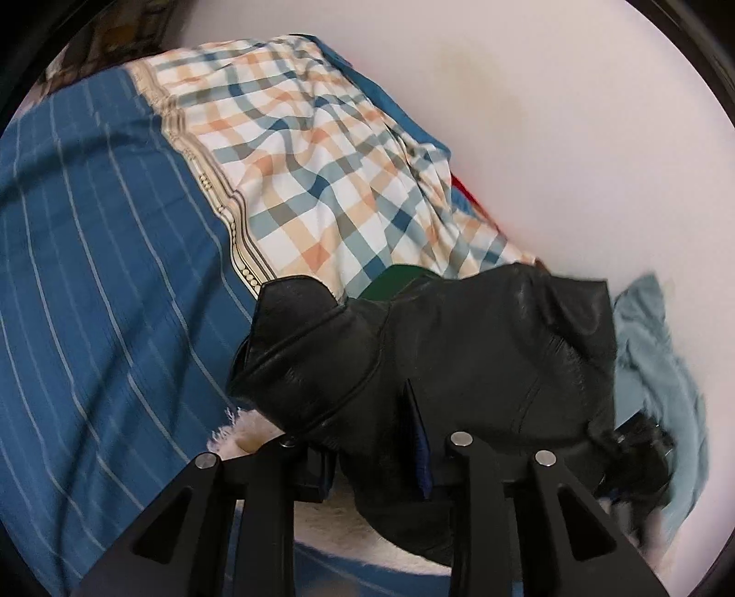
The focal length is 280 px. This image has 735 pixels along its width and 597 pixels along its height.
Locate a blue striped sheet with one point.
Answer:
(92, 276)

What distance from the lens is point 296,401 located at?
7.2 cm

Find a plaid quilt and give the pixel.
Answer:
[322, 161]

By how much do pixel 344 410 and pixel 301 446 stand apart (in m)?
0.017

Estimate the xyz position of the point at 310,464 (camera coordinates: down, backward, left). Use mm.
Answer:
(43, -68, 16)

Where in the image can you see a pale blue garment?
[657, 368]

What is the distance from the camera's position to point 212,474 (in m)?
0.054

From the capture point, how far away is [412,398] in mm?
94

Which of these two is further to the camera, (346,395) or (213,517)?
(346,395)

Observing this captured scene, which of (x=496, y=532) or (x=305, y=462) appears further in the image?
(x=305, y=462)

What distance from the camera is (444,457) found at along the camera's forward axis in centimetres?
6.7

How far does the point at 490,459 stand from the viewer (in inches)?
2.40

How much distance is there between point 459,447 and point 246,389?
5.9 centimetres

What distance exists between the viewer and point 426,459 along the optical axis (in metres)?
0.067

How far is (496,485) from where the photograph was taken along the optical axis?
52 millimetres

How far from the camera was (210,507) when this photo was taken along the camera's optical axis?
0.149 feet

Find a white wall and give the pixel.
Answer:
[551, 115]

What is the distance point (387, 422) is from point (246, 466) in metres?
0.048

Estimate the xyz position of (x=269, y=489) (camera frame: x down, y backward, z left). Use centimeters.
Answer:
(4.2, -5.3, 2.3)

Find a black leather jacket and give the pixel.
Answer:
[460,349]

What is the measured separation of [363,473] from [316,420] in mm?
31
